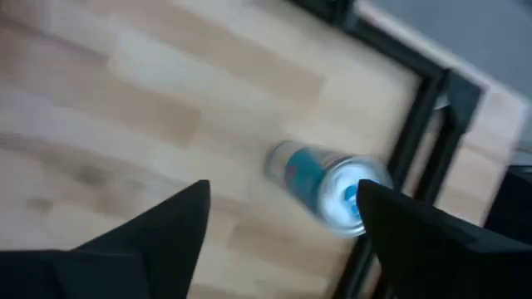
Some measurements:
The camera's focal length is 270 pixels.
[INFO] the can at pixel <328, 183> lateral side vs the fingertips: Right.
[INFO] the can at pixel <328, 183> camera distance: 169 mm.
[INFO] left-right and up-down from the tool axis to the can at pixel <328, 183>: Right by 30 mm; down by 25 mm.
